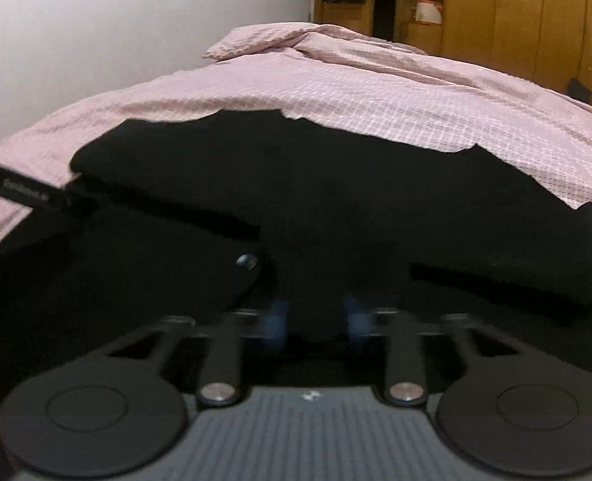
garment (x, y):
(308, 197)
